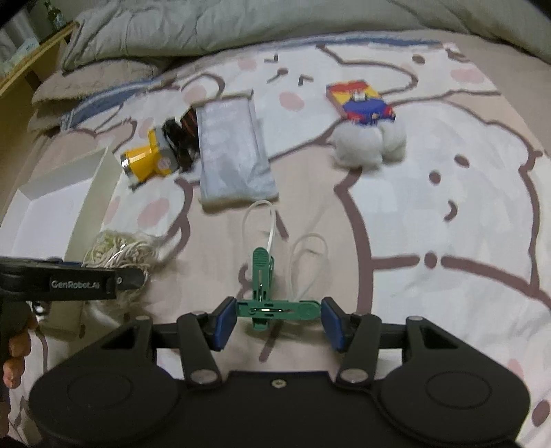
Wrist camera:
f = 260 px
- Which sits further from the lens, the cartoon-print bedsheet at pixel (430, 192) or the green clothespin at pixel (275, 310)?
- the cartoon-print bedsheet
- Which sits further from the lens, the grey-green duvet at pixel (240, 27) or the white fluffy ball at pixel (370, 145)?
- the grey-green duvet
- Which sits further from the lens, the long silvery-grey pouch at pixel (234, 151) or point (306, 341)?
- the long silvery-grey pouch at pixel (234, 151)
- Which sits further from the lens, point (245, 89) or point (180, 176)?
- point (245, 89)
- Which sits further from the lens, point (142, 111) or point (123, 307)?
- point (142, 111)
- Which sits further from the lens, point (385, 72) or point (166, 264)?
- point (385, 72)
